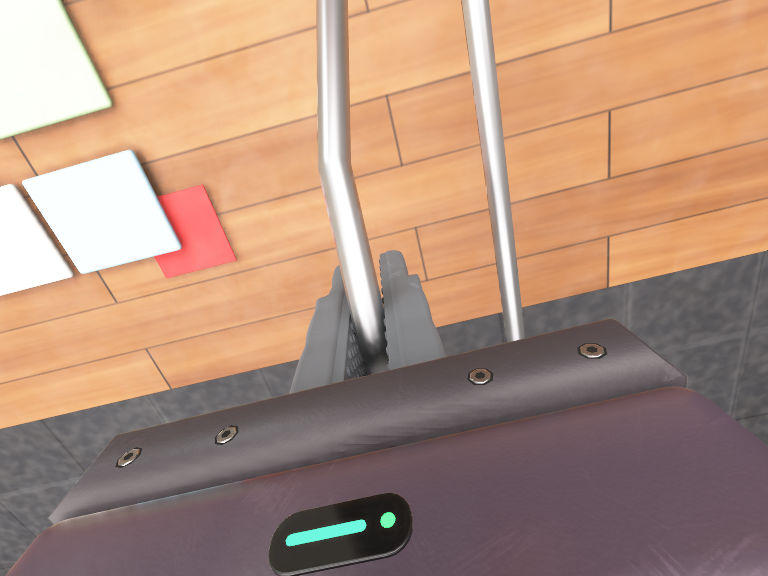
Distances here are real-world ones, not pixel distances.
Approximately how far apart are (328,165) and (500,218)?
0.361ft

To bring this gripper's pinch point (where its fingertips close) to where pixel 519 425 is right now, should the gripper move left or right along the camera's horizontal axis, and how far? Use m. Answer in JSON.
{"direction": "right", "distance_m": 0.026}

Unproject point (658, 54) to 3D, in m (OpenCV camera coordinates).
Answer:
(0.271, -0.231, 0.357)

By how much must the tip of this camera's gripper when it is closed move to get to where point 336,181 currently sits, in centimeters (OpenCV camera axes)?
(-1.0, -3.1, -6.4)

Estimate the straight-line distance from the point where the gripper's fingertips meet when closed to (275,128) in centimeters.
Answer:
26.7

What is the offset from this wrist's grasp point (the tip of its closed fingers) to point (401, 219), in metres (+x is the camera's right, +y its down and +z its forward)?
(0.026, -0.074, 0.230)

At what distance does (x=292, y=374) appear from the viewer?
144.9 cm

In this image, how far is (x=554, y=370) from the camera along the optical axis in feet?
0.21

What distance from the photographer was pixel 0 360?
0.47 m

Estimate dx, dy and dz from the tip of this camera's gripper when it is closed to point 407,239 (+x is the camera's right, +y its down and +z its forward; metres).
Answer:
(0.033, -0.052, 0.240)

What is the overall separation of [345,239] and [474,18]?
0.394 ft

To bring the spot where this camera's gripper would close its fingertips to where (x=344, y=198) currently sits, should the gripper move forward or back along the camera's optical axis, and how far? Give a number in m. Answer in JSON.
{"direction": "back", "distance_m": 0.064}

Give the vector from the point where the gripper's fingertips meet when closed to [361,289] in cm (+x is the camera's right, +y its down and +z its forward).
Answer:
(-0.2, 0.6, -6.4)

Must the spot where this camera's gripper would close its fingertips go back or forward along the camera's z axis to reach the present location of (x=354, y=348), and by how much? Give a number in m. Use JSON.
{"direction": "back", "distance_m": 0.066}

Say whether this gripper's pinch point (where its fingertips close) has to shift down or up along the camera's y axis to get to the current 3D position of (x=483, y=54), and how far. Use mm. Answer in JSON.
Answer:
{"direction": "up", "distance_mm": 101}

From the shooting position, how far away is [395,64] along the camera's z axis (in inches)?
13.88

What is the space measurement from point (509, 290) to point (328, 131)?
14.1cm

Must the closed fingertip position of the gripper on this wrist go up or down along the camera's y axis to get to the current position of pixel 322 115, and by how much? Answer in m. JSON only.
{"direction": "up", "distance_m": 0.054}

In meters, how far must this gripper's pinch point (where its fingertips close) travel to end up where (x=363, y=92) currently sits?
0.26

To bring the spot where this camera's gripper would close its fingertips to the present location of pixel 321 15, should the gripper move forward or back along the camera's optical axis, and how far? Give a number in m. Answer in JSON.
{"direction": "back", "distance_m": 0.057}
